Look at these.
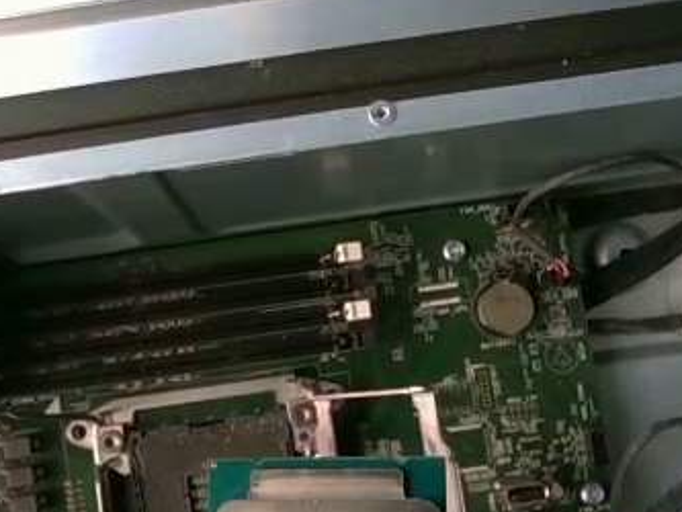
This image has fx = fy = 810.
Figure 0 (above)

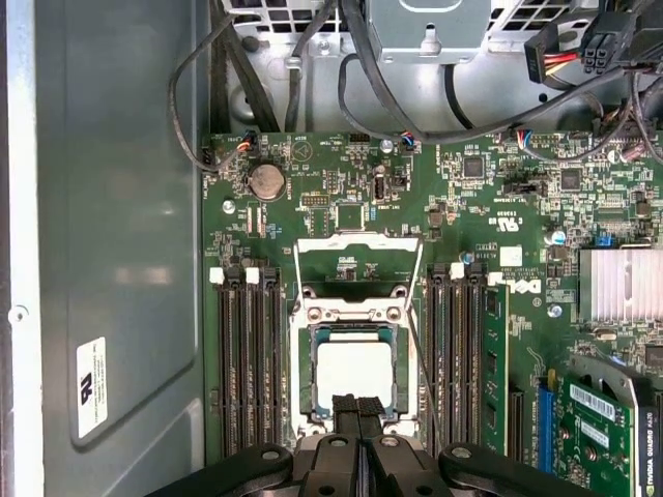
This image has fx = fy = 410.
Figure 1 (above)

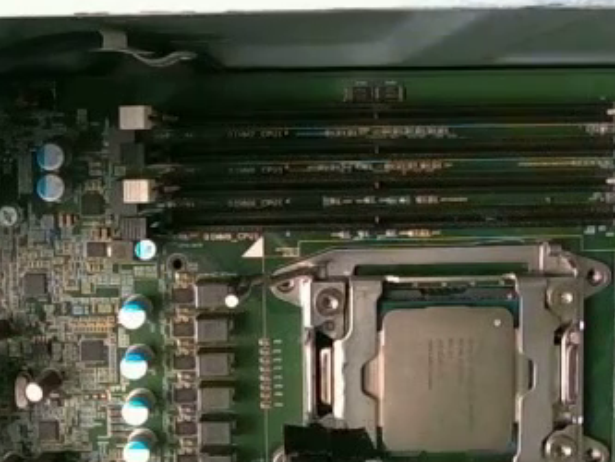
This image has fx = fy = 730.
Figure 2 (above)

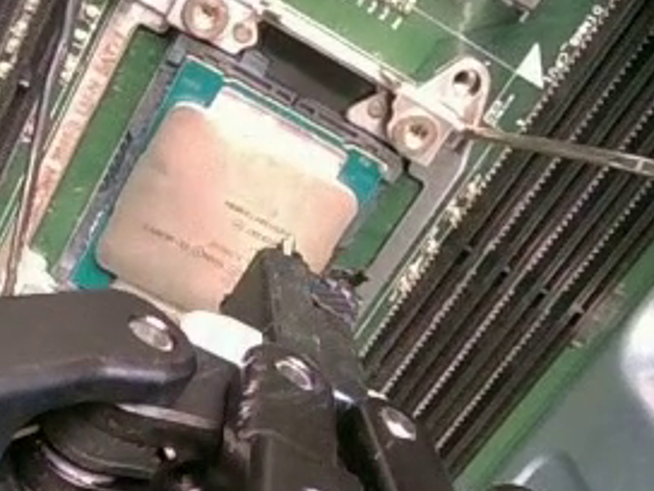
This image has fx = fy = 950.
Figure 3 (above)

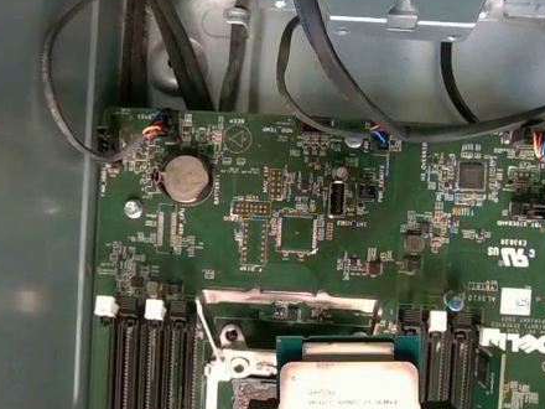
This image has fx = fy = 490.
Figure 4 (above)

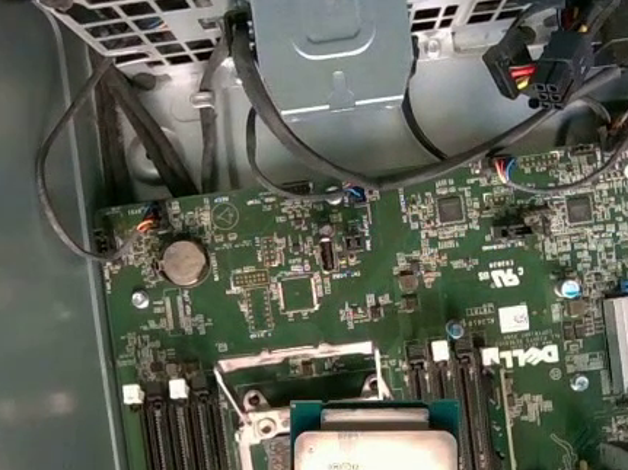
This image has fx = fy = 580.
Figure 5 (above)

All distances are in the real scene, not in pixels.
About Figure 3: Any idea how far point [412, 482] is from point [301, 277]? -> Approximately 56 mm.
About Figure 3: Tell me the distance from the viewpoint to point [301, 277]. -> The depth is 164 mm.
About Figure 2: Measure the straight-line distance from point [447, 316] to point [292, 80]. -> My estimate is 83 mm.
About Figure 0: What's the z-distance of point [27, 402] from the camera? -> 289 mm.
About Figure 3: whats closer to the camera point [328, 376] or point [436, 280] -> Point [328, 376] sits closer.
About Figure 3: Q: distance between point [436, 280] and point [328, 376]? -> About 77 mm.
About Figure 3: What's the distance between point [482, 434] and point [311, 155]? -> roughly 81 mm
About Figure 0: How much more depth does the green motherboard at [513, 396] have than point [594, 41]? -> Close to 140 mm.
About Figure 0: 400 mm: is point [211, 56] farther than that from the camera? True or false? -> false
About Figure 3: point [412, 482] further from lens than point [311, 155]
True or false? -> false
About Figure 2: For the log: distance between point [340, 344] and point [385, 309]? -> Estimated: 17 mm.
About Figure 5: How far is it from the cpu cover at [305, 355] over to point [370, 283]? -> ~45 mm
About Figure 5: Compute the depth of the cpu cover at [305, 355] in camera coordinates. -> I'd estimate 262 mm.
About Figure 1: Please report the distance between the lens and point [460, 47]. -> The camera is 162 mm from point [460, 47].
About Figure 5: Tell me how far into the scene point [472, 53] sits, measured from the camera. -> 278 mm from the camera.
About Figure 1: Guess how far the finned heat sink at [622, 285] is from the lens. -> The camera is 233 mm from the finned heat sink at [622, 285].
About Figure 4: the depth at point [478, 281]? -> Somewhere near 203 mm.
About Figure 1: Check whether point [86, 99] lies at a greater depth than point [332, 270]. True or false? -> false
